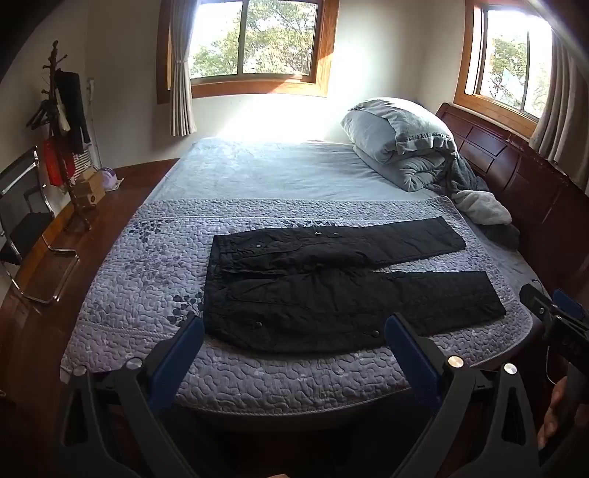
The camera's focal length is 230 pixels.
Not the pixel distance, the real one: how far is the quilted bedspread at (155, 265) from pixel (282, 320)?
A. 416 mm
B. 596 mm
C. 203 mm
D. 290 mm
A
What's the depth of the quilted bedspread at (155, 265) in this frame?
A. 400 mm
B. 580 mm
B
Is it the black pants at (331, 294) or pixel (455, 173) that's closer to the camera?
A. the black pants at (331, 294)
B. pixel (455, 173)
A
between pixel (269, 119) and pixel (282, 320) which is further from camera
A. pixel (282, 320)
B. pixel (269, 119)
B
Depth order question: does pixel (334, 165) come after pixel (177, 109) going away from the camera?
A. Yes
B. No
B
